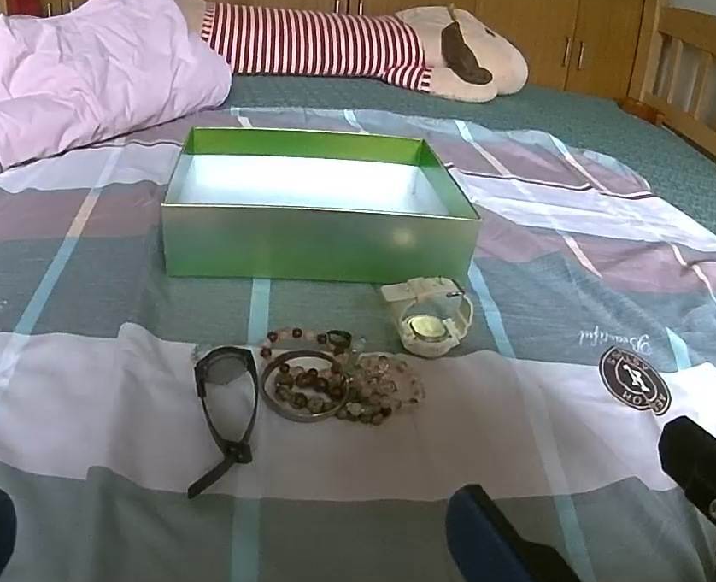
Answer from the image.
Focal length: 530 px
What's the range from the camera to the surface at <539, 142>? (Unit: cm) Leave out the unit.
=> 93
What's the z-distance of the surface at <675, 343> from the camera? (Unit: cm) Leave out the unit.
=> 45
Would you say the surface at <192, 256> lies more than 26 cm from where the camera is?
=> yes
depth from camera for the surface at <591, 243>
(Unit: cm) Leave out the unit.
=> 63
